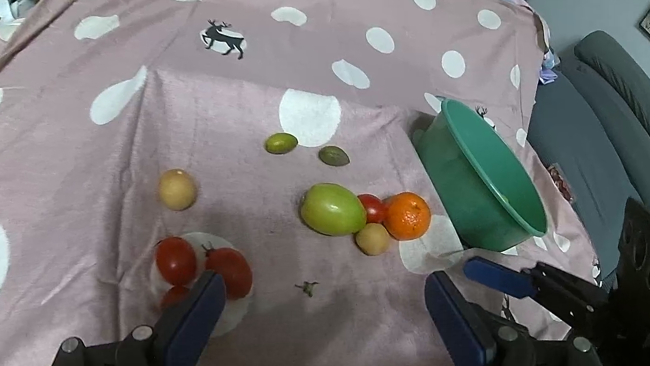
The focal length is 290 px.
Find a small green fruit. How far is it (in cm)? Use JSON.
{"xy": [281, 143], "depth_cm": 25.0}
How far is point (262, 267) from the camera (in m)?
0.189
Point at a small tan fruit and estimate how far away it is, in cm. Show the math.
Position in the image: (373, 239)
Endpoints: (361, 251), (385, 229)
Apparent size = sqrt((385 - 361)**2 + (251 - 229)**2) = 33 px
True size ~ 2.6 cm
Distance from the camera = focal length * true size / apparent size = 290 * 2.6 / 33 = 22.8 cm
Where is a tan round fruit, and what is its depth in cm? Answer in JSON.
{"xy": [177, 189], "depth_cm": 16.9}
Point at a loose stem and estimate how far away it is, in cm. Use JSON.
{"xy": [307, 288], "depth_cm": 19.4}
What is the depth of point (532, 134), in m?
0.679
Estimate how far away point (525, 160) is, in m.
0.668
